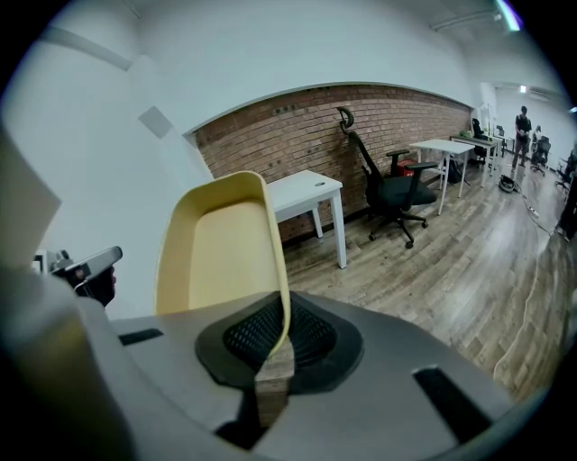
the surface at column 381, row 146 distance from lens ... 119.8 cm
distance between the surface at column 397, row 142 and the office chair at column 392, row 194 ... 88.6 cm
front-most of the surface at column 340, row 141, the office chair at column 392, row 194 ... the office chair at column 392, row 194
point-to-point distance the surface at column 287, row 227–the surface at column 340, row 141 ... 101.5 cm
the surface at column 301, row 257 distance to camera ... 140.3 cm
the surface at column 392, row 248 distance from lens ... 107.9 cm
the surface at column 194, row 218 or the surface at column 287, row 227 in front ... the surface at column 194, row 218
